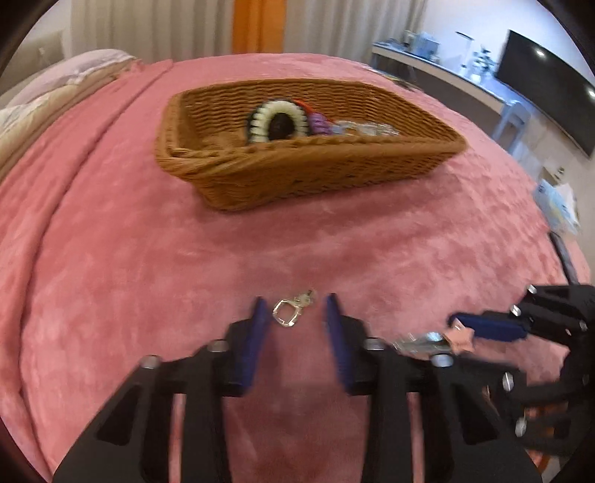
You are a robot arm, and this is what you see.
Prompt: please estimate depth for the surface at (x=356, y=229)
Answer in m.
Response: Estimated at 0.163 metres.

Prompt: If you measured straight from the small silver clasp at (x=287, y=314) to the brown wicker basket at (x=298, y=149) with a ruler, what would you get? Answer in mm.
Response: Roughly 88 millimetres in a straight line.

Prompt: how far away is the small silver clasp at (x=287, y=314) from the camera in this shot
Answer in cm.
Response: Close to 12.0 centimetres.

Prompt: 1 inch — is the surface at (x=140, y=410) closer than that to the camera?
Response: no

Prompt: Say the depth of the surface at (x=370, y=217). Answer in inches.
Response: Approximately 6.8 inches.

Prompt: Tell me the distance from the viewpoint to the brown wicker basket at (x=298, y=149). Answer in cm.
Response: Maybe 11.1 centimetres.

